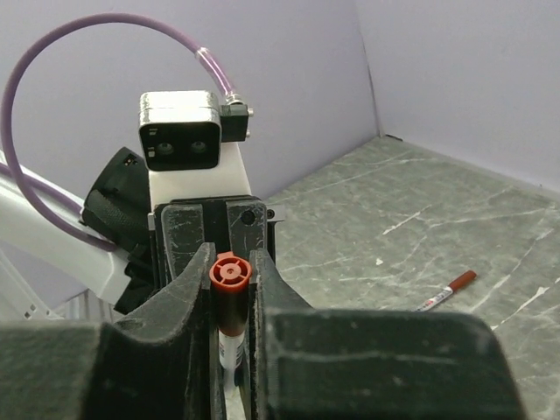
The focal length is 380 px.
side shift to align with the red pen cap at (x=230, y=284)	left 0.1 cm
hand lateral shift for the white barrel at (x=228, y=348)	left 0.5 cm
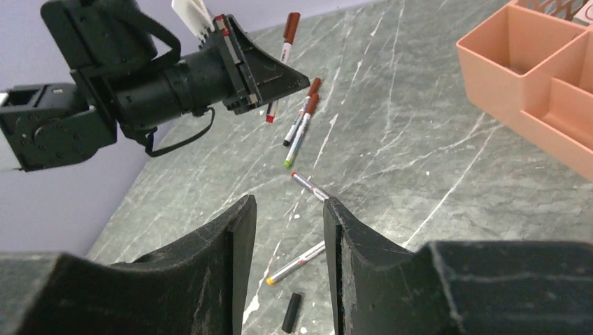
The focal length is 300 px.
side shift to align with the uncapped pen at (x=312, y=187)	right 1.9 cm
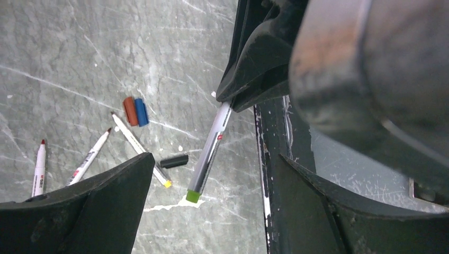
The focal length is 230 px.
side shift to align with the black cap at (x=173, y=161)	left 6.9 cm
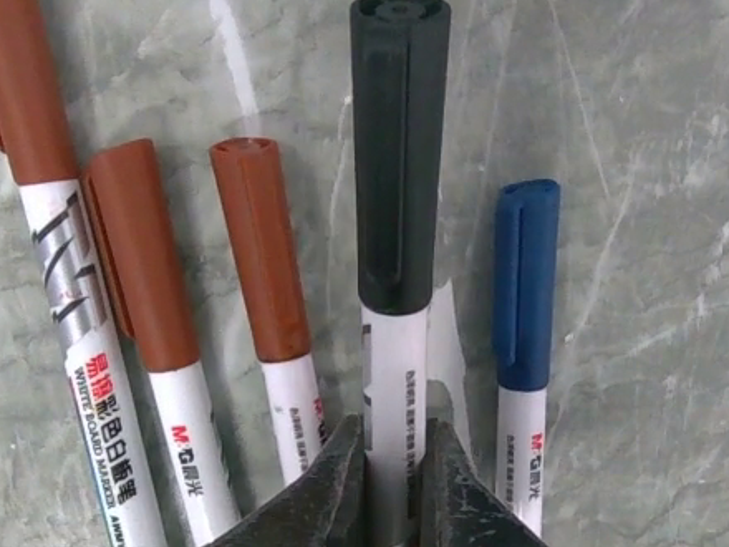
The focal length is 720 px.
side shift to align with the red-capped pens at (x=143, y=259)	left 4.7 cm
